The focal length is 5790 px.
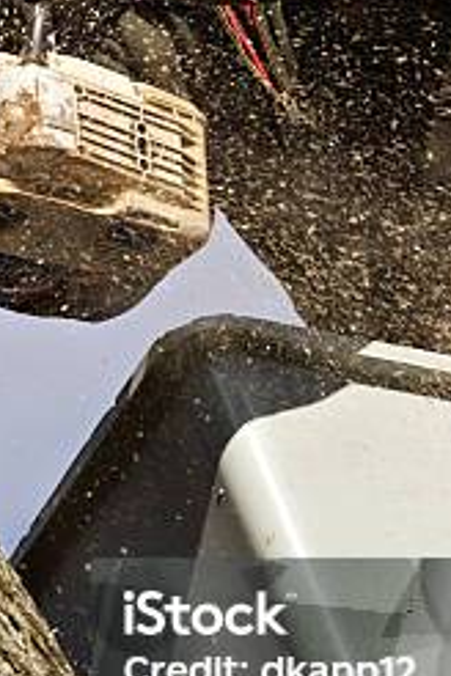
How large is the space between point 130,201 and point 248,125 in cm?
81

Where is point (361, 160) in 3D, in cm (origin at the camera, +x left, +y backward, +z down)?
(-19, -812, -25)

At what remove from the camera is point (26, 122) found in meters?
7.04

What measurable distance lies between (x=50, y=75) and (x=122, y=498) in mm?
529

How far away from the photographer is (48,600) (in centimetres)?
737

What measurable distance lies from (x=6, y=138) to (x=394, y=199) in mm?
1117

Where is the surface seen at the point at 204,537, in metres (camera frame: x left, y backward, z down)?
(0.02, -6.75, 0.23)

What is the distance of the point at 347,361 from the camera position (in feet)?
22.8

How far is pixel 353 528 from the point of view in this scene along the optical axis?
21.4 feet

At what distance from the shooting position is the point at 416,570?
6492 mm

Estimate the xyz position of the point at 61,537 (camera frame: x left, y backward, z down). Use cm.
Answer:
(21, -734, 25)

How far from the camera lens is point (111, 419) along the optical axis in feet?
23.4

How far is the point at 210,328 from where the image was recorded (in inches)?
273

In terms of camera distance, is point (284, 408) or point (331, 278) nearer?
point (284, 408)

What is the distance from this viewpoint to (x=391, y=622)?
250 inches

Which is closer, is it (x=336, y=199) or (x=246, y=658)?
(x=246, y=658)

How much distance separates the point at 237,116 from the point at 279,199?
20 centimetres

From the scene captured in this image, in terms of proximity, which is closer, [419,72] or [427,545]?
[427,545]

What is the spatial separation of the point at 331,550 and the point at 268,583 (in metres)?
0.08

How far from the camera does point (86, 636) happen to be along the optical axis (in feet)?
23.4

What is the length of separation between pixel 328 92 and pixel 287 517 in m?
1.60
